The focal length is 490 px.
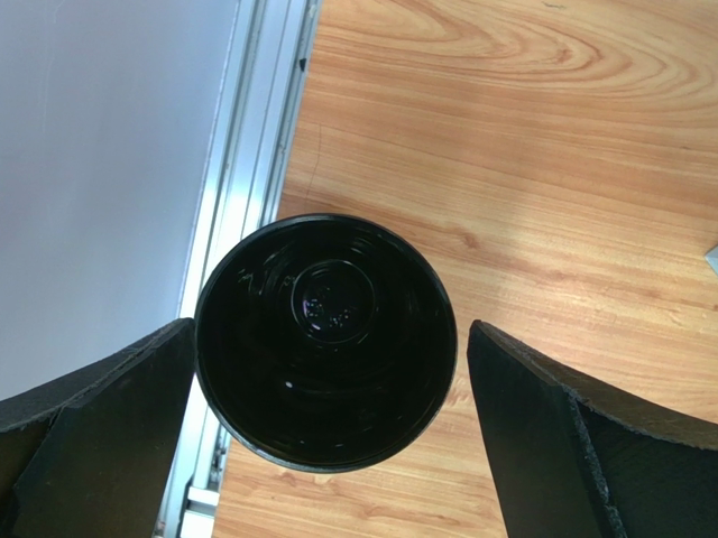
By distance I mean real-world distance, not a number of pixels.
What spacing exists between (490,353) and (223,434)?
0.252 meters

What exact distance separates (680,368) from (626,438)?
0.895 ft

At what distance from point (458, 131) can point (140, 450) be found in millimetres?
238

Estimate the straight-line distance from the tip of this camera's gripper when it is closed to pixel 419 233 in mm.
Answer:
150

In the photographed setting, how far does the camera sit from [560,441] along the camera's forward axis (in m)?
0.090

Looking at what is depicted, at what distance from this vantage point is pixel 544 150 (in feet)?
0.925

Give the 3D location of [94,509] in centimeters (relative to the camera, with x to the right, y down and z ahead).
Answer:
(-4.8, 4.3, 8.4)

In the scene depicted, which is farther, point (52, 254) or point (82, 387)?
point (52, 254)

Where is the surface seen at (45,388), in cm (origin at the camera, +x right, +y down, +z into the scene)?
(-5.8, 2.2, 8.6)

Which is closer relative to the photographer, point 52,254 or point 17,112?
point 17,112

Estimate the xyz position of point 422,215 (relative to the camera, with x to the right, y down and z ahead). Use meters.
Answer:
(0.037, -0.031, 0.286)

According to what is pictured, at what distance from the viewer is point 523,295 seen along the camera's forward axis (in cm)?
29.0

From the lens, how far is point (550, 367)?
107 millimetres

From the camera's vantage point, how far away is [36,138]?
15.9 cm

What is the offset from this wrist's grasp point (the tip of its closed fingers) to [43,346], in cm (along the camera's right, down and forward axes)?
(-11.9, 1.2, 3.9)

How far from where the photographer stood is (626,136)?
0.922 feet

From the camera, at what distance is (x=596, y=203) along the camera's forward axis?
285 millimetres

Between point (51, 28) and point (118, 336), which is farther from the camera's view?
point (118, 336)

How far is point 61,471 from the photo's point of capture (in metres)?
0.073

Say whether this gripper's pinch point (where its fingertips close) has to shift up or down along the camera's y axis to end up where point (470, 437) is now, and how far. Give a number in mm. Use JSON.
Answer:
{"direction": "down", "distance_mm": 84}

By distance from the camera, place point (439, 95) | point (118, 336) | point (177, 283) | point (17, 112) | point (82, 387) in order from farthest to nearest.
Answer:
point (177, 283) > point (439, 95) > point (118, 336) > point (17, 112) > point (82, 387)

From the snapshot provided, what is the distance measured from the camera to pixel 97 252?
213mm

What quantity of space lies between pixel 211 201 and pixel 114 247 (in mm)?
111

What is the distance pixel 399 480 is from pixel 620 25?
0.294 meters

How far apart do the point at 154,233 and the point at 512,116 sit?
0.215m

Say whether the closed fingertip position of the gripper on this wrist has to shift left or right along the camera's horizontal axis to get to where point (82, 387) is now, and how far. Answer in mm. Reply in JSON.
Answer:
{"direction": "left", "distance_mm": 43}

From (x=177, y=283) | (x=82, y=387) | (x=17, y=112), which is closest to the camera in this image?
(x=82, y=387)
